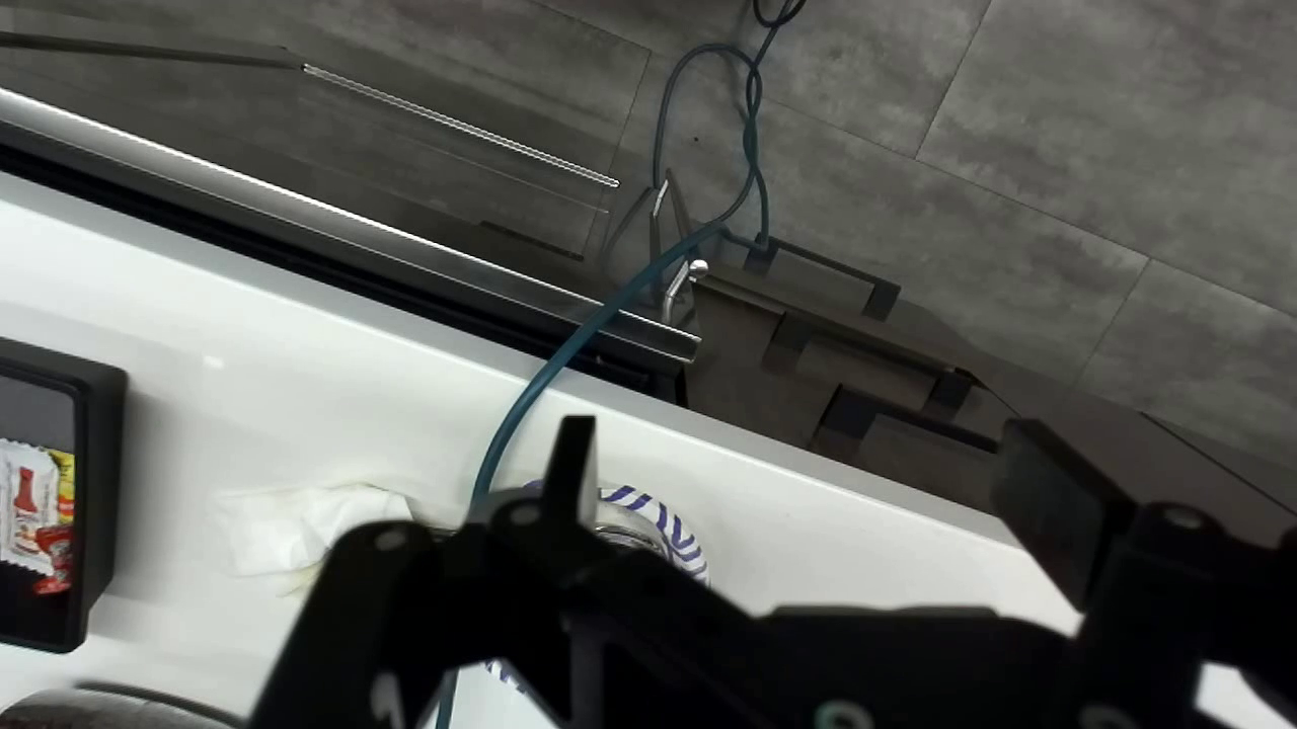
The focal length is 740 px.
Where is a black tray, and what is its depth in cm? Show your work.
Location: (102, 505)
Endpoints: (64, 353), (64, 653)
Span in pixels = 653 − 353 = 300 px
True span ≈ 17.0 cm
Depth = focal length × true span ÷ span in pixels = 740 × 17.0 ÷ 300 = 41.9 cm
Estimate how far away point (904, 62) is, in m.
1.17
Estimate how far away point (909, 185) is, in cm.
124.1
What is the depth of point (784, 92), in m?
1.19
